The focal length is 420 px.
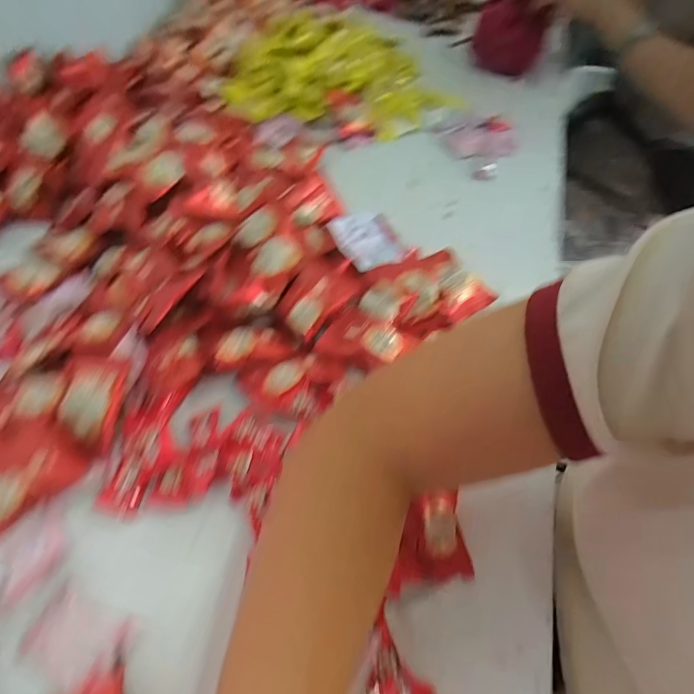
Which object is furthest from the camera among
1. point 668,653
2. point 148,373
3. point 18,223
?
point 18,223

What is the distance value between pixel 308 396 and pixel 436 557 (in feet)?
0.476

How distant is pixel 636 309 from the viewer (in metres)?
0.161

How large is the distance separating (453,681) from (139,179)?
49.0 centimetres

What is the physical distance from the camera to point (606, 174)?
812 millimetres

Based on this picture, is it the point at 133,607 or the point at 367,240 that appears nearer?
the point at 133,607

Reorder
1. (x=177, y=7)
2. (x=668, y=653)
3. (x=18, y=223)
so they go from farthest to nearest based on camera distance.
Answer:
(x=177, y=7) → (x=18, y=223) → (x=668, y=653)

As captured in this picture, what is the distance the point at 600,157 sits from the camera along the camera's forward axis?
805mm

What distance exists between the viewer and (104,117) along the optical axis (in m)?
0.461

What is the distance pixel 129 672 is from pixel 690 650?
0.930ft

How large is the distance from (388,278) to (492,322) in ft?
0.611

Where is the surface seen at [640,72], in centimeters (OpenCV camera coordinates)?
(43.0, -40.2, 61.8)

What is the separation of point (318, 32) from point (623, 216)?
0.647 meters

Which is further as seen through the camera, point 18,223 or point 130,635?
point 18,223

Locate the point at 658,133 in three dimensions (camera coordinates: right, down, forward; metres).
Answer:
(0.538, -0.369, 0.727)

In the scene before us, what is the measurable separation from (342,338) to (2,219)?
0.415 m

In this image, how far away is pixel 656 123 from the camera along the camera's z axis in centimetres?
70.7

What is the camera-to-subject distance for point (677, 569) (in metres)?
0.186

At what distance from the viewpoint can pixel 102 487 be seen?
0.943 ft

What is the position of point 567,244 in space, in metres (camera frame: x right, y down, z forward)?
(0.447, -0.208, 0.849)

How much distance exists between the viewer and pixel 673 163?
0.791 metres

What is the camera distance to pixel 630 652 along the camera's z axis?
8.36 inches

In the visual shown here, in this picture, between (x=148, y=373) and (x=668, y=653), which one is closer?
(x=668, y=653)
